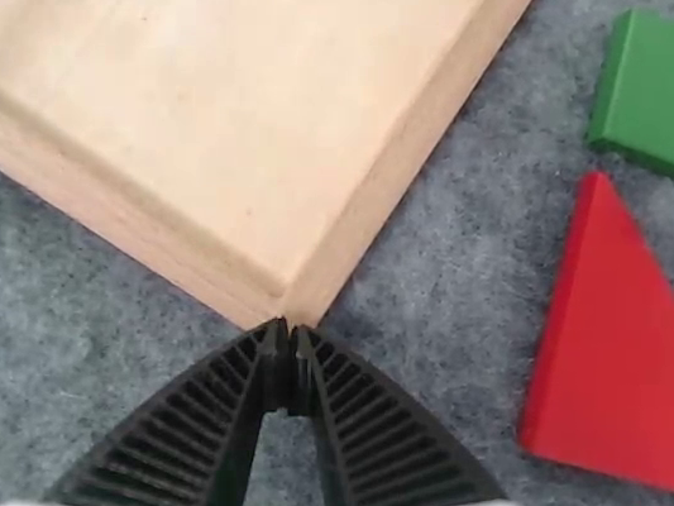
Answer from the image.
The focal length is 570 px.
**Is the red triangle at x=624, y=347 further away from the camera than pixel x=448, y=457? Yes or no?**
yes

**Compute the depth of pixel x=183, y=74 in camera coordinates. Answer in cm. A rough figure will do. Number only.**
13

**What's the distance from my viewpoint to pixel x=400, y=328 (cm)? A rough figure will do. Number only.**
14

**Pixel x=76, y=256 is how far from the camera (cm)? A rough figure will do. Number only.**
13

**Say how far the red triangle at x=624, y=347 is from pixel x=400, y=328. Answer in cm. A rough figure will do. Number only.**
5

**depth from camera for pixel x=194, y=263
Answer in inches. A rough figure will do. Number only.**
5

